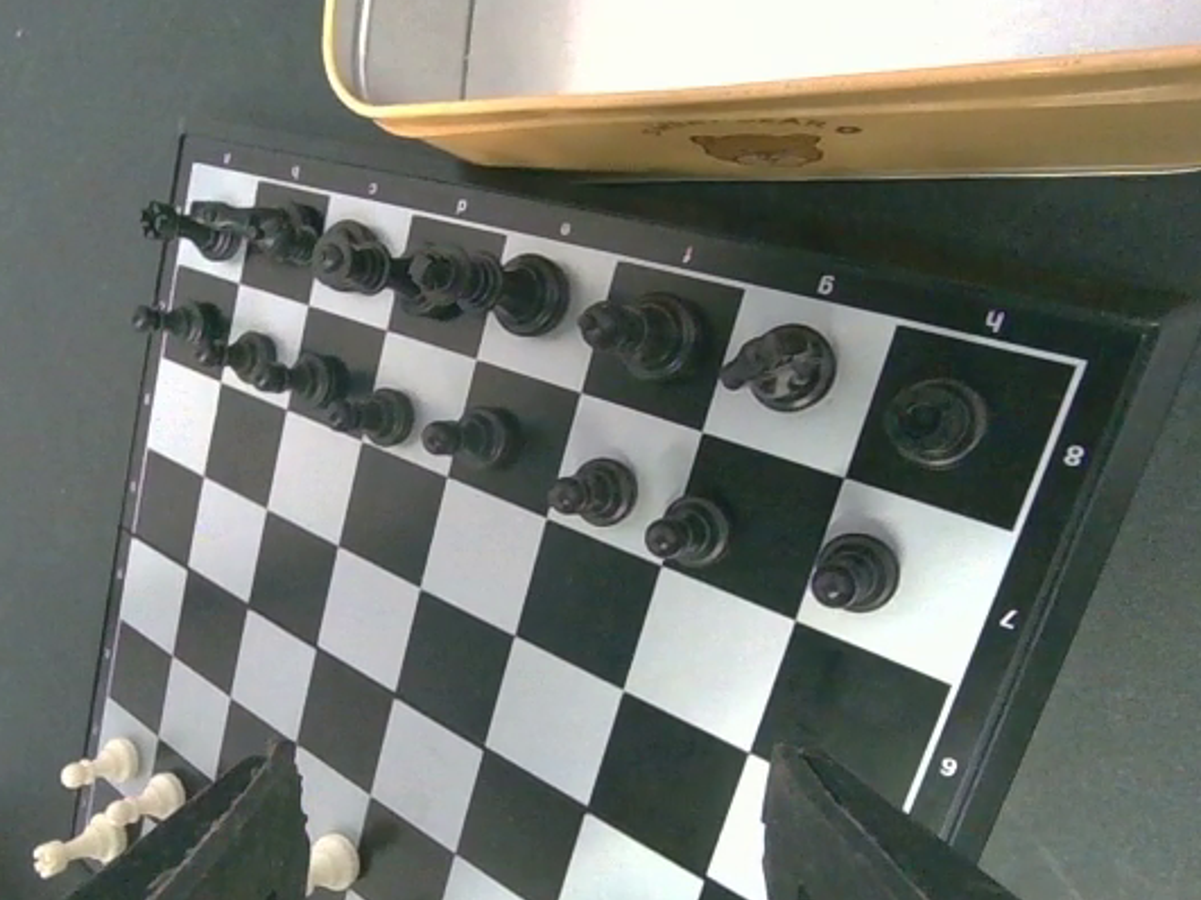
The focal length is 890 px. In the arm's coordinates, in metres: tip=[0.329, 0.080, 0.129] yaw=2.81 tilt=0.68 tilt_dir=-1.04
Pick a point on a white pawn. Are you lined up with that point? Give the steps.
White pawn: pixel (118, 760)
Where the gripper would land if lowered vertically: (800, 635)
Error right in the image ~ -0.235 m
Error up in the image ~ -0.066 m
Image right, in the arm's axes = (cos(yaw), sin(yaw)) = (cos(2.81), sin(2.81)) = (-0.946, 0.326)
Image up, in the arm's axes = (-sin(yaw), cos(yaw)) = (-0.326, -0.946)
Move = error right * image right + error up * image up = -0.235 * (-0.946, 0.326) + (-0.066) * (-0.326, -0.946) = (0.244, -0.014) m
New position = tip + move = (0.329, 0.080) + (0.244, -0.014) = (0.573, 0.066) m
Length of the move = sqrt(0.244**2 + (-0.014)**2) = 0.244 m
Lined up (within 0.02 m)? 0.244 >= 0.02, so no
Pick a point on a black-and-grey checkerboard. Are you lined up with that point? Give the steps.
Black-and-grey checkerboard: pixel (534, 713)
Where the gripper would land if lowered vertically: (800, 635)
Error right in the image ~ -0.065 m
Error up in the image ~ -0.026 m
Image right, in the arm's axes = (cos(yaw), sin(yaw)) = (cos(2.81), sin(2.81)) = (-0.946, 0.326)
Image up, in the arm's axes = (-sin(yaw), cos(yaw)) = (-0.326, -0.946)
Move = error right * image right + error up * image up = -0.065 * (-0.946, 0.326) + (-0.026) * (-0.326, -0.946) = (0.070, 0.003) m
New position = tip + move = (0.329, 0.080) + (0.070, 0.003) = (0.399, 0.083) m
Length of the move = sqrt(0.070**2 + 0.003**2) = 0.070 m
Lined up (within 0.02 m)? 0.070 >= 0.02, so no
